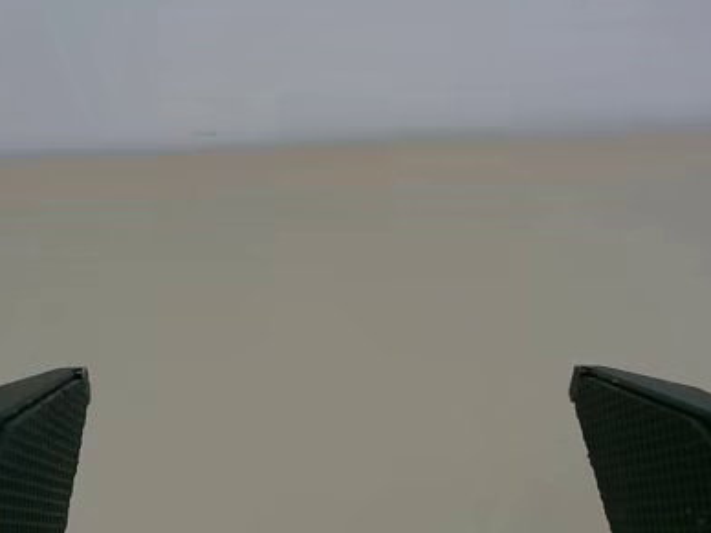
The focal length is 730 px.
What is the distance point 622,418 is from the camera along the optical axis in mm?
92

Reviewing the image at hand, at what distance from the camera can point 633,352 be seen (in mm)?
318

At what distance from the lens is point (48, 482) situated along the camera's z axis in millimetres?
79

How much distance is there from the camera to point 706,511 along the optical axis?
74 millimetres

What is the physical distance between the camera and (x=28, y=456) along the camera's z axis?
73mm
